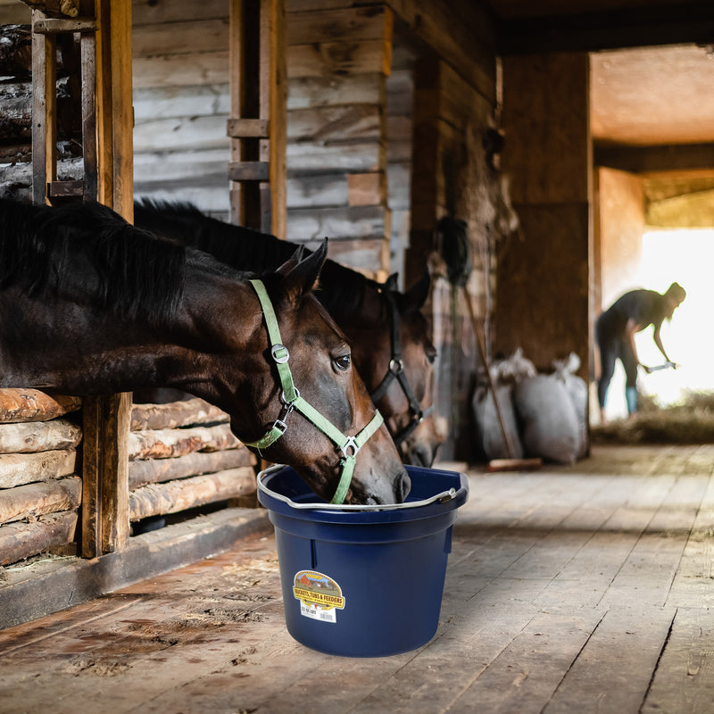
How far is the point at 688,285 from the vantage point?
1391cm

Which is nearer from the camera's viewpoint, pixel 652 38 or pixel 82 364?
pixel 82 364

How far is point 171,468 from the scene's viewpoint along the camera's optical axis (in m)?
3.29

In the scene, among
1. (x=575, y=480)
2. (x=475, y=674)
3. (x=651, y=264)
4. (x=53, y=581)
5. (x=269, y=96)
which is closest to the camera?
(x=475, y=674)

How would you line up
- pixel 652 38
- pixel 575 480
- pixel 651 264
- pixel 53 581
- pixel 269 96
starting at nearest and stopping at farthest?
pixel 53 581
pixel 269 96
pixel 575 480
pixel 652 38
pixel 651 264

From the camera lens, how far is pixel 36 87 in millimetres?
2818

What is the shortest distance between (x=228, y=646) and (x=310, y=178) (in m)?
3.76

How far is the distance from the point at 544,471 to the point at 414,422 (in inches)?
101

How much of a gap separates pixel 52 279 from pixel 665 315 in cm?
767

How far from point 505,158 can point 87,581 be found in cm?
574

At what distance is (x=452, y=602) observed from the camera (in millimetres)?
2656

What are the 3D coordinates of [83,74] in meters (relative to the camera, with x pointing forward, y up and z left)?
(2.79, 0.94, 0.91)

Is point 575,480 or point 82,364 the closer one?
point 82,364

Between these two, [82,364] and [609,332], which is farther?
[609,332]

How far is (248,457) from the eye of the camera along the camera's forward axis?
12.9 ft

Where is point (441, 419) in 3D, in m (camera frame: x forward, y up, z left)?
(5.40, -0.40, -0.54)

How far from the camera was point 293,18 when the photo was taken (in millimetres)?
5348

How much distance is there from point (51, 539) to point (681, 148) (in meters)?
11.4

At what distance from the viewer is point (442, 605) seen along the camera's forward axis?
2.65 metres

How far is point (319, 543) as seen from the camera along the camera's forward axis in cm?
210

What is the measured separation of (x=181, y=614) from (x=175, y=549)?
652 mm

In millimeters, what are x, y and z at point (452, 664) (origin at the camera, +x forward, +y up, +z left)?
(2059, -755, -233)

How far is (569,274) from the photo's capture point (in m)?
7.18
